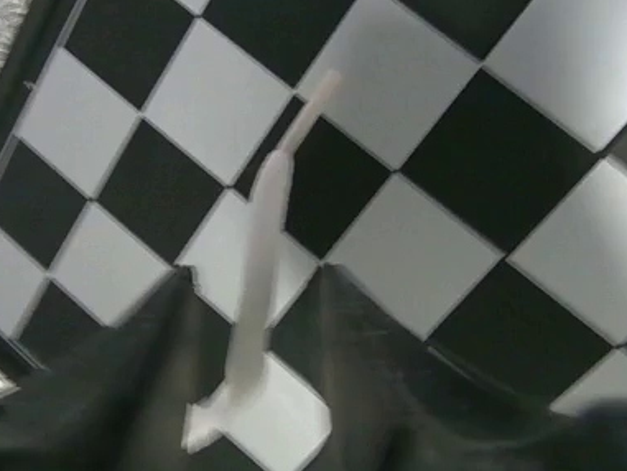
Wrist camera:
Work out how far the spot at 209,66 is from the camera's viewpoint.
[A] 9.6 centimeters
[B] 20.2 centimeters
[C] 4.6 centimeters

B

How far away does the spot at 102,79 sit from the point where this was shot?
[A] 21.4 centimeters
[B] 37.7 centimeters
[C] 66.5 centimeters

A

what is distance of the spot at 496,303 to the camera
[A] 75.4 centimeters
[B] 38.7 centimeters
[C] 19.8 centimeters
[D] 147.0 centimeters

C

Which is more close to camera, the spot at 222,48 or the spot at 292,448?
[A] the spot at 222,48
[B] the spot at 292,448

A

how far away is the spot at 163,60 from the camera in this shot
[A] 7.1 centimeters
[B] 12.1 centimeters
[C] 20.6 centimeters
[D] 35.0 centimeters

C

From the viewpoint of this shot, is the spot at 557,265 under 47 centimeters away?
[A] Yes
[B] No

A

